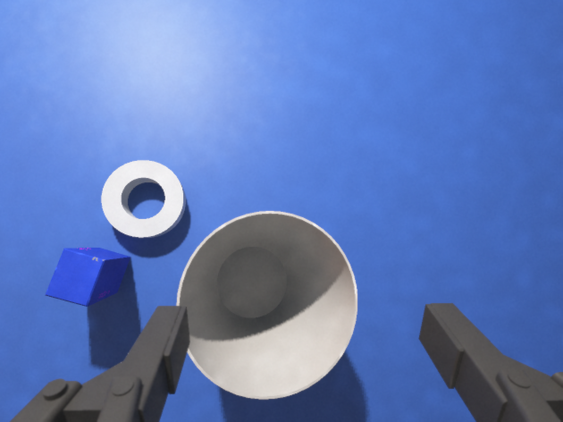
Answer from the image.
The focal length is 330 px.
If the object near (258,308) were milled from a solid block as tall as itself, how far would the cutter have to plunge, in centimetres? 10.1 cm.
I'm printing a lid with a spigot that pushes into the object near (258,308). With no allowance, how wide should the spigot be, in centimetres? 9.5 cm.
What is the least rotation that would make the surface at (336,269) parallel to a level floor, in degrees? 86°.
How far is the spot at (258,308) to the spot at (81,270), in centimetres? 13.5 cm.
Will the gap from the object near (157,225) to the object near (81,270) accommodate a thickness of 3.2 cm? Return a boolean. False
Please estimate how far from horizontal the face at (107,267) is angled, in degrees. 90°.
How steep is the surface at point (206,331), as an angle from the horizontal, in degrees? 80°.
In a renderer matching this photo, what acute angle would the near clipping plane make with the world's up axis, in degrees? 78°.
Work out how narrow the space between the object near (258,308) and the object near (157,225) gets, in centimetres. 4.1 cm.
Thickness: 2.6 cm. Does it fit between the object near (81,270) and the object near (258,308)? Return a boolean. True
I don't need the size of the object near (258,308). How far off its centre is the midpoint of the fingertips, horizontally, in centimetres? 0.5 cm.
